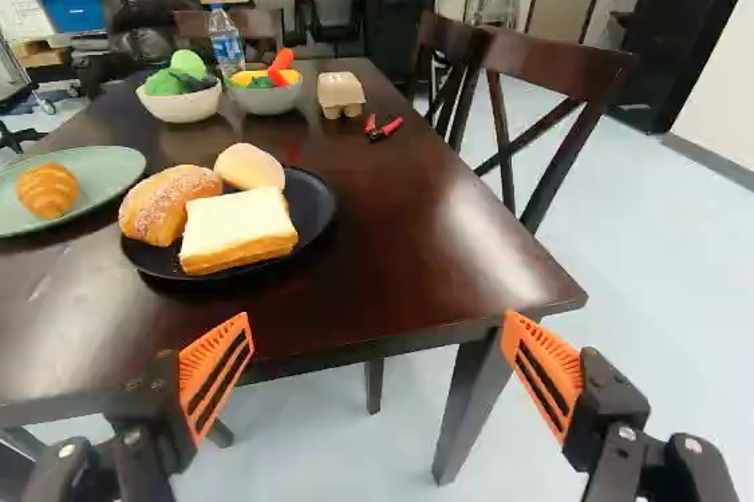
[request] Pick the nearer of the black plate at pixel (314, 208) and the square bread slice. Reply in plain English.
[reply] Should be the square bread slice.
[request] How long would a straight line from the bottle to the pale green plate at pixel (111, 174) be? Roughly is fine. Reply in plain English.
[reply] That's roughly 44 cm.
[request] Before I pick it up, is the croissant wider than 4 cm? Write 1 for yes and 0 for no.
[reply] 1
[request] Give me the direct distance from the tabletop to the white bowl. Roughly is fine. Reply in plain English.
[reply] About 59 cm.
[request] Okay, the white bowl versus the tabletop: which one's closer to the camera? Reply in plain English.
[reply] The tabletop is the nearer one.
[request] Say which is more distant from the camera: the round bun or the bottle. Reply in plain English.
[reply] The bottle.
